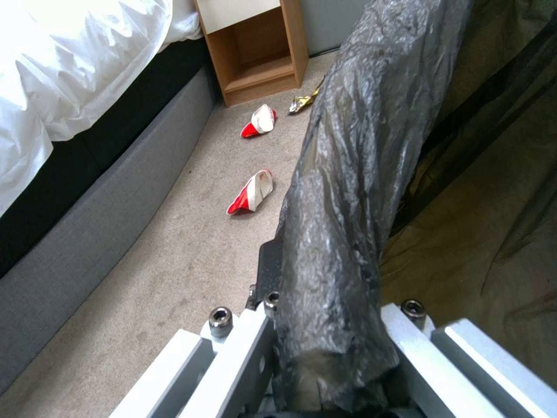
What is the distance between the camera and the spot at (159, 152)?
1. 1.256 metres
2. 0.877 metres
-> 2
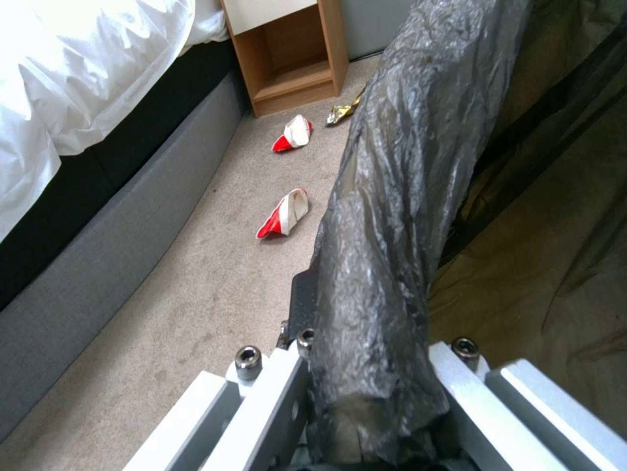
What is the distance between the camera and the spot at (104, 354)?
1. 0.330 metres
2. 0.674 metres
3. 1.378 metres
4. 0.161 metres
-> 2
